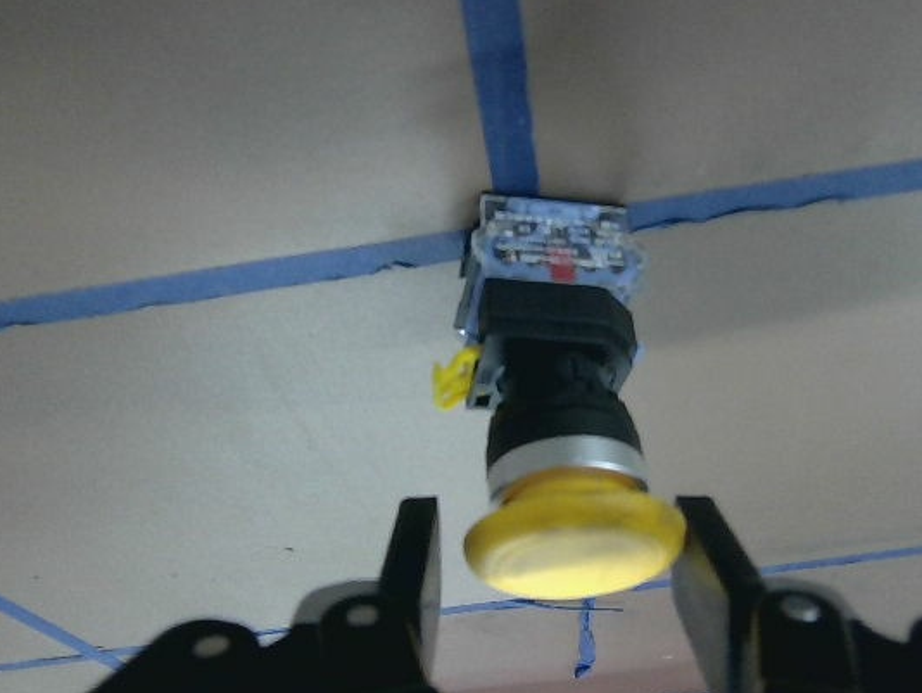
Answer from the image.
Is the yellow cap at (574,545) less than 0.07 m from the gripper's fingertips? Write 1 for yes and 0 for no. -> 1
